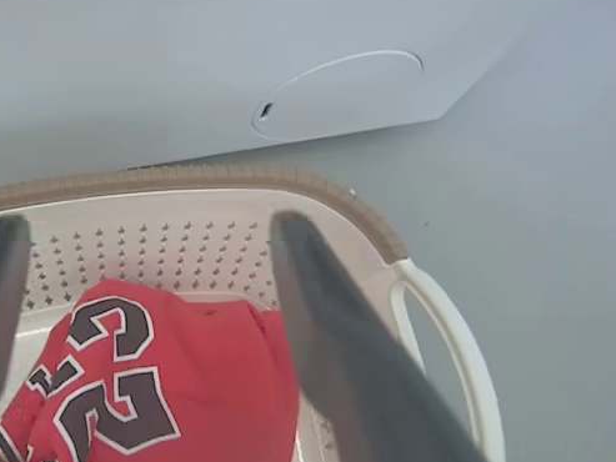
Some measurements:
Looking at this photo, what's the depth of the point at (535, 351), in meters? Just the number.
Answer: 0.502
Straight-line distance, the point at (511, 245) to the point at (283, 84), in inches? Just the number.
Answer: 9.8
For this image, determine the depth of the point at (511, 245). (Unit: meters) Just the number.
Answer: 0.532
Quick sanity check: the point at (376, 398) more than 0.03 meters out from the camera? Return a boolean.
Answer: True
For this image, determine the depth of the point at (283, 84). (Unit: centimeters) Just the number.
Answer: 38.4
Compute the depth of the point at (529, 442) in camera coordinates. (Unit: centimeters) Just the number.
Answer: 47.5
